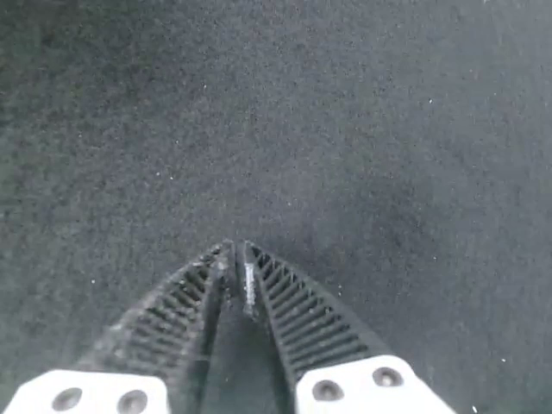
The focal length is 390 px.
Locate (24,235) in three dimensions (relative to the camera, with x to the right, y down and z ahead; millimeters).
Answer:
(-85, 11, 135)

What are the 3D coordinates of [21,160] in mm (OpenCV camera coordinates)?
(-88, -14, 139)

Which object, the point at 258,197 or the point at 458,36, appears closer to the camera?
the point at 258,197

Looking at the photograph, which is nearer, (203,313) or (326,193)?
(203,313)

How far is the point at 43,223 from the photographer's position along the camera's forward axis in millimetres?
137

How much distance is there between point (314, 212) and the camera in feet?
0.548

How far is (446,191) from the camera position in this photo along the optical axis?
7.46 inches

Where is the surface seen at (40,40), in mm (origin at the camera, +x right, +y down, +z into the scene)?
(-87, -61, 149)

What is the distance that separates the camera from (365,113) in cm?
18.3

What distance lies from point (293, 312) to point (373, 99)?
122 mm

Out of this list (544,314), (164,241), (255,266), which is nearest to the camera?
(255,266)

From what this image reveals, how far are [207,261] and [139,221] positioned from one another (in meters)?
0.040

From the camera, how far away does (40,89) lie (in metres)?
0.145

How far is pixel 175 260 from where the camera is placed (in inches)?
5.80

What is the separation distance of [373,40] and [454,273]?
11.8cm

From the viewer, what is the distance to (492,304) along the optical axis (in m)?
0.186

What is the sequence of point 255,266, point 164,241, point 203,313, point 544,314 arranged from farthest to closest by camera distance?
point 544,314, point 164,241, point 255,266, point 203,313

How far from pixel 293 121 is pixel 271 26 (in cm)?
4.5

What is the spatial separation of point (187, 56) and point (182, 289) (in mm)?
102

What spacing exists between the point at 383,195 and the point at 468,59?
0.307ft

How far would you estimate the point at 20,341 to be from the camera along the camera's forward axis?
13.0 centimetres

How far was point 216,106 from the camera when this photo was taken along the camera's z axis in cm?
16.3
